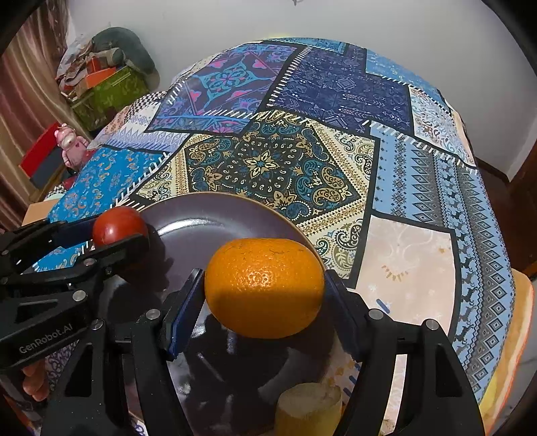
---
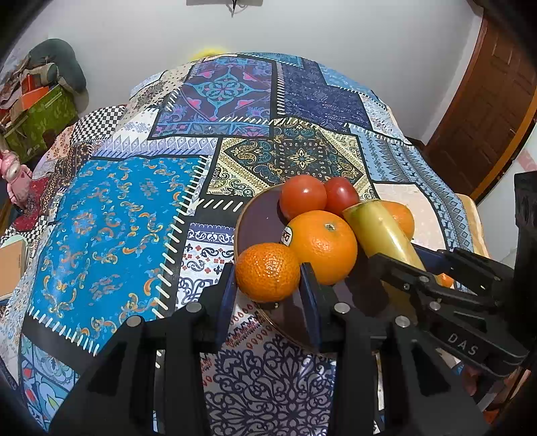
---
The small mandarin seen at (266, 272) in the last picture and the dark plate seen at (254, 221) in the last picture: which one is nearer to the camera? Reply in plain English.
The small mandarin is in front.

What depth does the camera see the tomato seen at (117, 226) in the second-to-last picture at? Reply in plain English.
The tomato seen at (117, 226) in the second-to-last picture sits about 4.5 inches away.

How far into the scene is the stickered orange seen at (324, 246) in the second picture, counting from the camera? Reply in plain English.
It's about 5.6 inches away.

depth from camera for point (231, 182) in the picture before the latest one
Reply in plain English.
I'd say 8.0 inches.

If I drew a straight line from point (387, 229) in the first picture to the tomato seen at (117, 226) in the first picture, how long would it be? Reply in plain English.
Looks like 8.5 inches.

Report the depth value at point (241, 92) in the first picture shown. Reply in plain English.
Close to 10.9 inches.

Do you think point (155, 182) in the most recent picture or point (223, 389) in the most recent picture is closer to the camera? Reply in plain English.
Point (223, 389) in the most recent picture, it seems.

